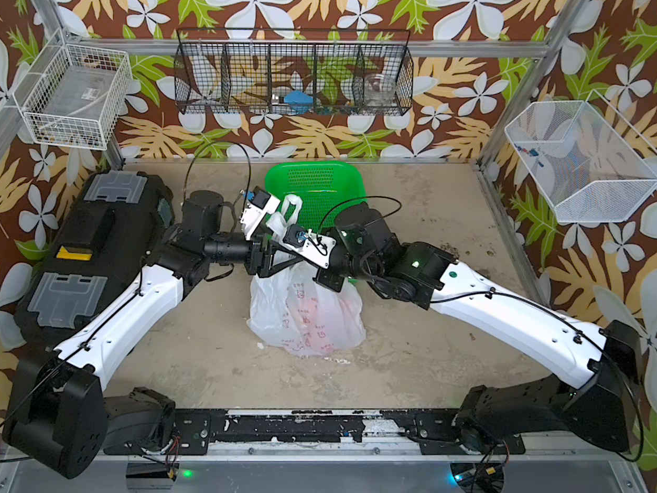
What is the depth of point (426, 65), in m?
1.004
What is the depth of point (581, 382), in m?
0.424
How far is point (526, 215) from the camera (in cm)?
106.6
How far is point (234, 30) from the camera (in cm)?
91.6
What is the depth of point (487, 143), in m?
1.218
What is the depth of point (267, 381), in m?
0.826
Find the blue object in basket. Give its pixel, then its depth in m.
(299, 100), 0.968 m
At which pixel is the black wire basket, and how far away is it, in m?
(257, 72), 1.001 m
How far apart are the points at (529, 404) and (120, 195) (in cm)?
87.0
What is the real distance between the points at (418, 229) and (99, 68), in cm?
93.9
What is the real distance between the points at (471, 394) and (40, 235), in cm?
94.7
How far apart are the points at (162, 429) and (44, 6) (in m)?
0.912
